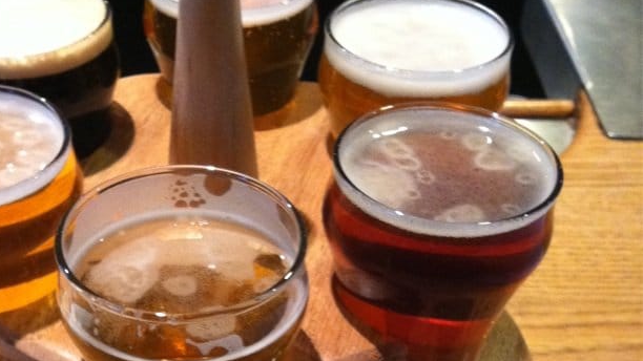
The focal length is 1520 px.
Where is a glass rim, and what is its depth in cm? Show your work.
Position in the image: (202, 313)
Endpoints: (55, 250), (307, 239)
Span in pixels = sqrt((307 - 55)^2 + (250 - 239)^2) = 252 px
True span: about 6.6 cm
Distance from the camera = focal length * true span / span in pixels = 1520 * 6.6 / 252 = 39.8 cm
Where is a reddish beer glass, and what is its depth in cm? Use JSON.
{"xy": [424, 284], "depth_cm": 42.4}
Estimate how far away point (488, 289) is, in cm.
42.3
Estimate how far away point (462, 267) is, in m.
0.42
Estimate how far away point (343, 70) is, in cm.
53.6
